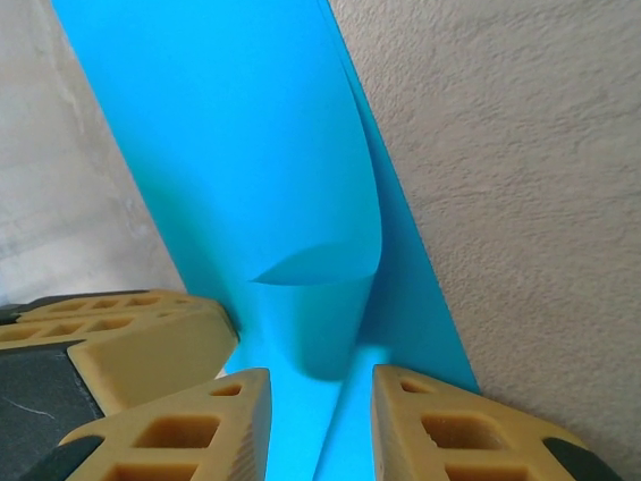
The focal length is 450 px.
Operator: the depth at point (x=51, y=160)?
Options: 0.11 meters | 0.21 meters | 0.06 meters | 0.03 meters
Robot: 0.21 meters
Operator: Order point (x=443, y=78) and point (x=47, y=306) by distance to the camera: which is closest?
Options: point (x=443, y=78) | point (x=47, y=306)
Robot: point (x=443, y=78)
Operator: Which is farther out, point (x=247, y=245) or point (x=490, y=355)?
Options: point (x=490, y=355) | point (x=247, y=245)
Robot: point (x=247, y=245)
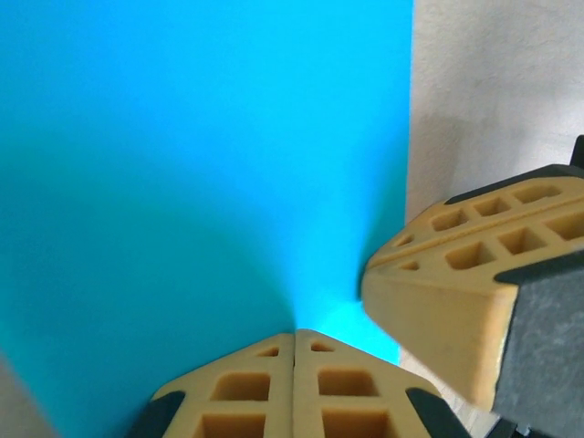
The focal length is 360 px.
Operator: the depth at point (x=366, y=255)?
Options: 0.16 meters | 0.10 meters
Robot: 0.10 meters
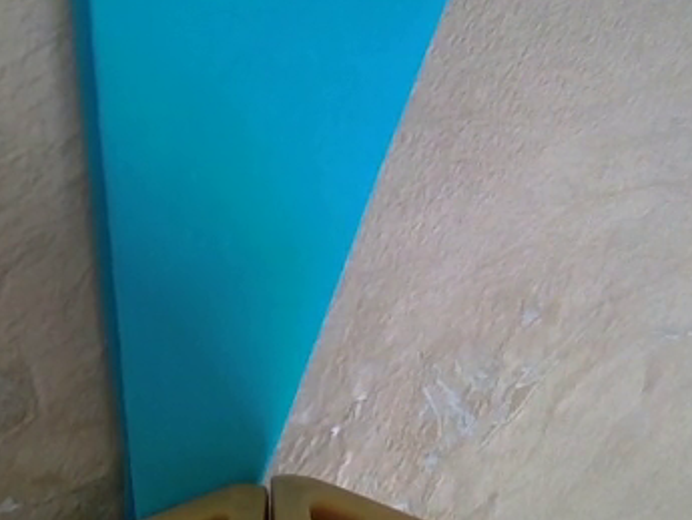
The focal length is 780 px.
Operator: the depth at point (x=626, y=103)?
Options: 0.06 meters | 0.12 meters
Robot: 0.12 meters
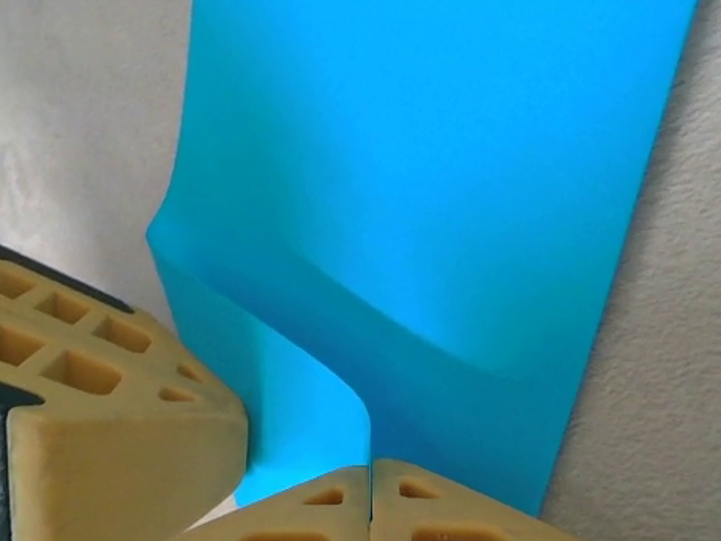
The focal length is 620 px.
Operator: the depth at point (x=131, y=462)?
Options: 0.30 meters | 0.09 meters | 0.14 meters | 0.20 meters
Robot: 0.09 meters
